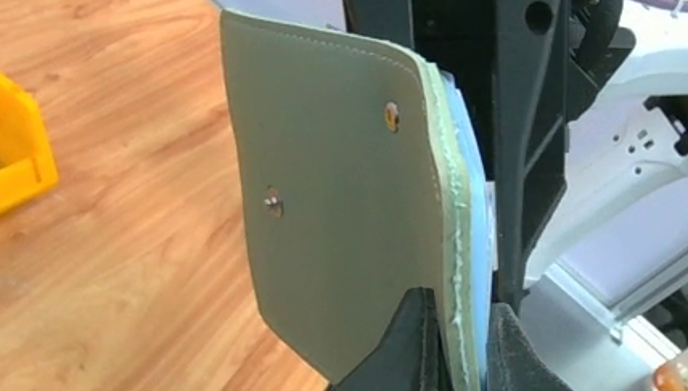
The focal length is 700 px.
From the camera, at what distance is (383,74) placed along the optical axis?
0.474 feet

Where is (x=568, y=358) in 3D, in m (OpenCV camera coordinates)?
(0.280, 0.204, 0.831)

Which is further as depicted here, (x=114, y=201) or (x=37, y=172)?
(x=114, y=201)

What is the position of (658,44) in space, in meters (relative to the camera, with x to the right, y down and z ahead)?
(0.178, -0.087, 0.372)

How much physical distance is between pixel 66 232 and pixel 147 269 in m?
0.066

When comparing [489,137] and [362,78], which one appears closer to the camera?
[362,78]

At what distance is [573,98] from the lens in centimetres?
31.3

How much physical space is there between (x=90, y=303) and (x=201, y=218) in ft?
0.451

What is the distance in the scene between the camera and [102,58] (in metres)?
0.735

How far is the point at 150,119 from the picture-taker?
714 millimetres

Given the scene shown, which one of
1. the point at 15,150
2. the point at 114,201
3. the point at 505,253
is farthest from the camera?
the point at 114,201

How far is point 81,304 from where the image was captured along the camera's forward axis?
557mm

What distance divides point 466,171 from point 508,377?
38mm

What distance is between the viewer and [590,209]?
0.554 metres

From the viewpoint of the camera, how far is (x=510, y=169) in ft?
0.578

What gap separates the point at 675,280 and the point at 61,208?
72.6 centimetres

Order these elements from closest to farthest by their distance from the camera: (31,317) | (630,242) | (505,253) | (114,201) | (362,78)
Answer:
(362,78), (505,253), (31,317), (114,201), (630,242)

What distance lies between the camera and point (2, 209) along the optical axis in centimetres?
54.7

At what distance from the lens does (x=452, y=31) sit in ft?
0.667

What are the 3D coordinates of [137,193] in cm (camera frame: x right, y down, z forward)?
(-17.6, -0.1, 65.1)

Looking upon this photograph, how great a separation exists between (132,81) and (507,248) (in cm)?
62.7

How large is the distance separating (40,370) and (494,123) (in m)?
0.423

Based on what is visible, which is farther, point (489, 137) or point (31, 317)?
point (31, 317)
